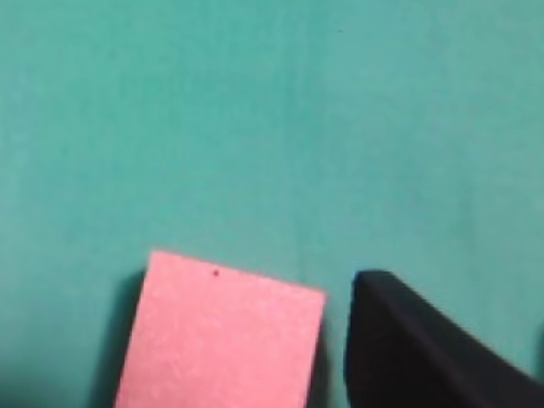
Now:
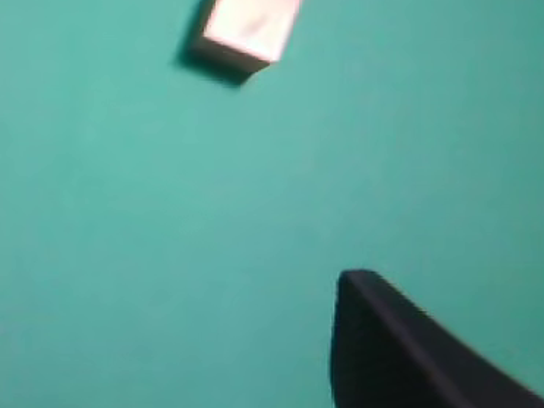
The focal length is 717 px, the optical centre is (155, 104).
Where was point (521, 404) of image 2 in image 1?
on the gripper
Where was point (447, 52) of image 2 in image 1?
out of view
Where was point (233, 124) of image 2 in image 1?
out of view
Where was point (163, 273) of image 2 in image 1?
out of view
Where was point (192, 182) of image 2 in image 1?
out of view
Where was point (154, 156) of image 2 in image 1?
out of view
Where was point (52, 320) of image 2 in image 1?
out of view
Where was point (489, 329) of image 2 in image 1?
out of view
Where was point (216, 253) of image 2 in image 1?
out of view
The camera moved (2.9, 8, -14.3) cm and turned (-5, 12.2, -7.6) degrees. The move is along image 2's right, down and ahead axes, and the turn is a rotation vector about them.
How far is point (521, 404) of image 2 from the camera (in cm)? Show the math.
Same point in image 1: it moves with the camera, so can't triangulate
Depth ≈ 7.8 cm
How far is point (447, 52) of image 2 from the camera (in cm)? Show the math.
Same point in image 1: out of view, so can't triangulate
Depth ≈ 32.1 cm
